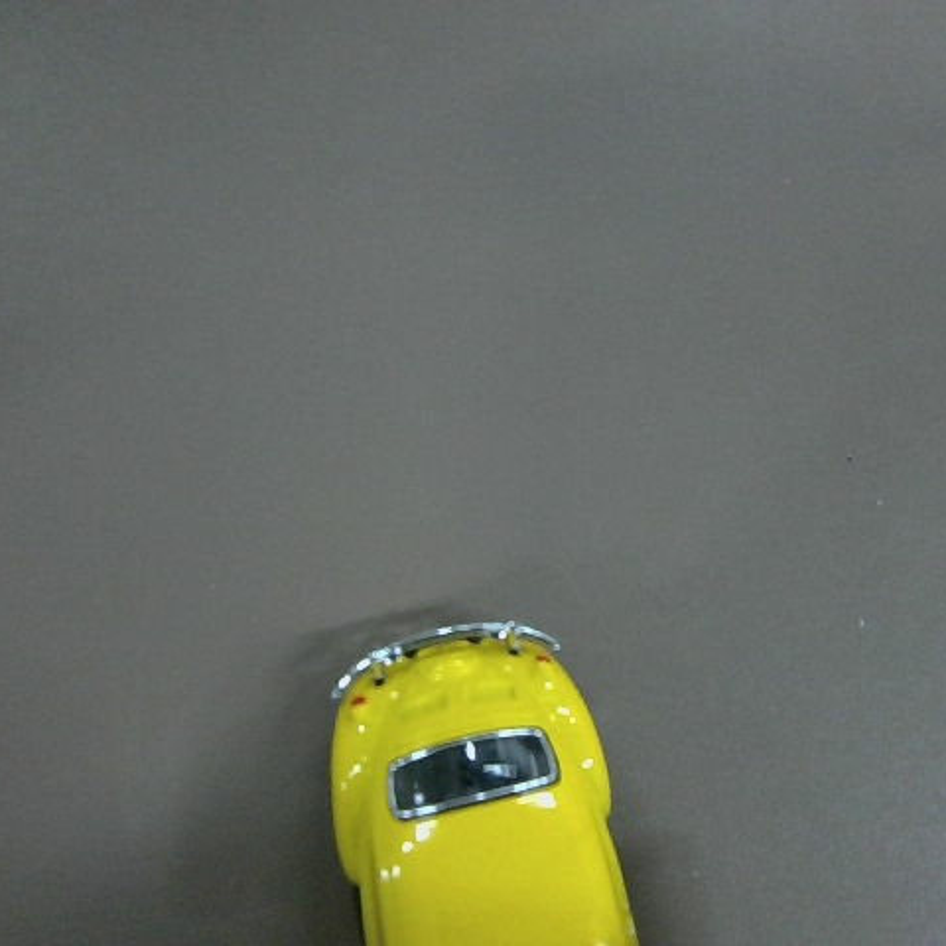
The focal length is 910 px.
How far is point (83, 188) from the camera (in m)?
0.206
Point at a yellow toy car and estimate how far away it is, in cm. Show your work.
Location: (468, 763)
Endpoints: (333, 821), (607, 774)
Span in the image = √((607 − 333)² + (821 − 774)²) = 278 px
True span ≈ 4.6 cm
Distance = focal length × true span ÷ span in the image = 910 × 4.6 ÷ 278 = 15.1 cm
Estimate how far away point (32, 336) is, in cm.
19.6
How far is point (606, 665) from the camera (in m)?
0.189
